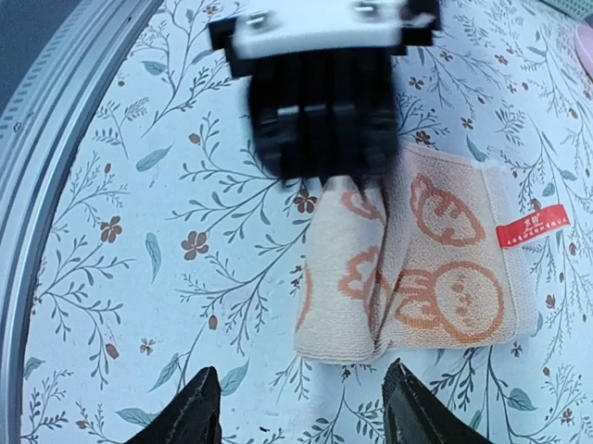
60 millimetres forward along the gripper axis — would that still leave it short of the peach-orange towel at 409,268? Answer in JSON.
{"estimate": true}
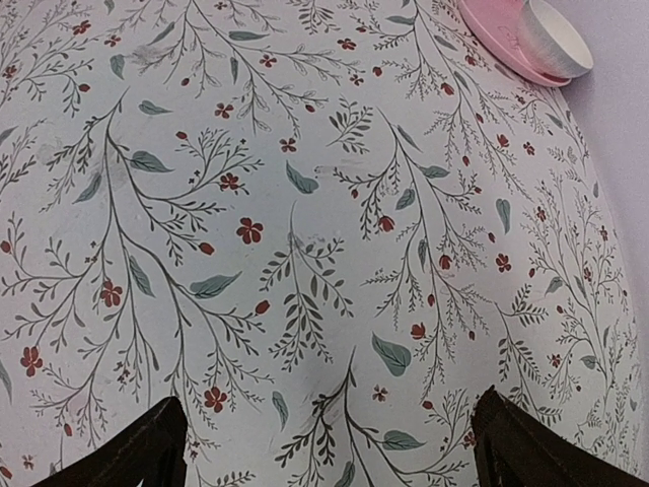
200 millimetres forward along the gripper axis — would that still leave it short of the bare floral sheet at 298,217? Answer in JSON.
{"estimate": false}
